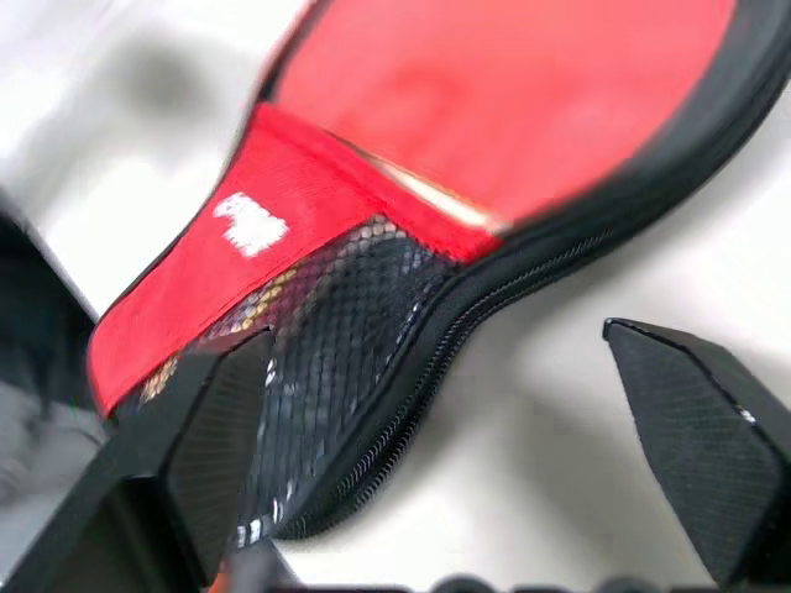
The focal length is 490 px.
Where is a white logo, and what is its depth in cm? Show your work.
Position in the image: (253, 229)
Edge pixels: (230, 240), (262, 208)
Apparent span = √((262 − 230)² + (240 − 208)²) = 45 px
Physical span ≈ 1.7 cm
Distance = focal length × physical span ÷ apparent span = 490 × 1.7 ÷ 45 = 18.5 cm
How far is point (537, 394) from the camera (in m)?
0.133
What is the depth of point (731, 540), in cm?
6.7
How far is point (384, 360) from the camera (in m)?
0.134
